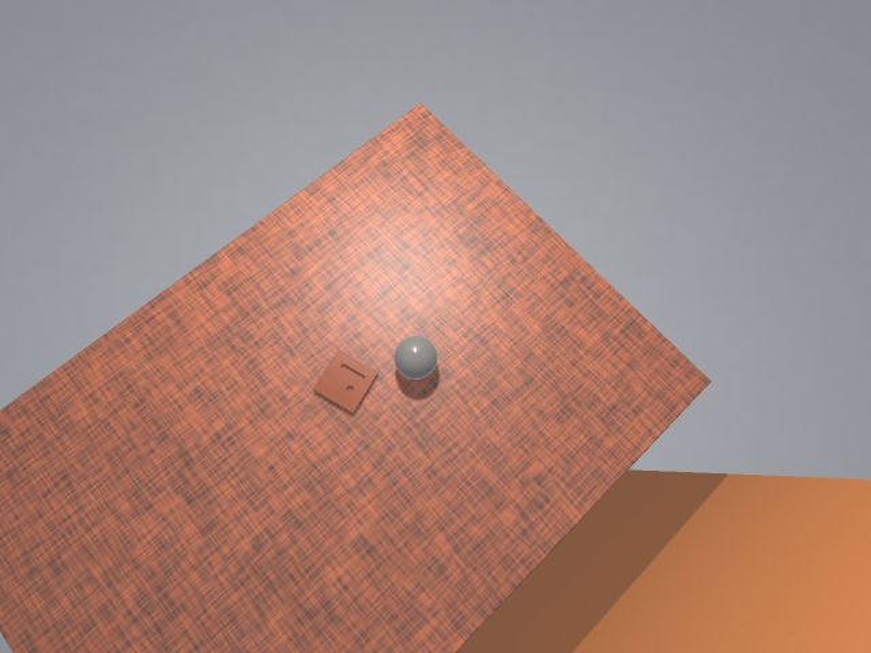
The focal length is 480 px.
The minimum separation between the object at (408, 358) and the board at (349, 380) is 29 mm.
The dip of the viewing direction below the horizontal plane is 74°.
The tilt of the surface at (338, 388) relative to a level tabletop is 0°.
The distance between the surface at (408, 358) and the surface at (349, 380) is 94 mm.
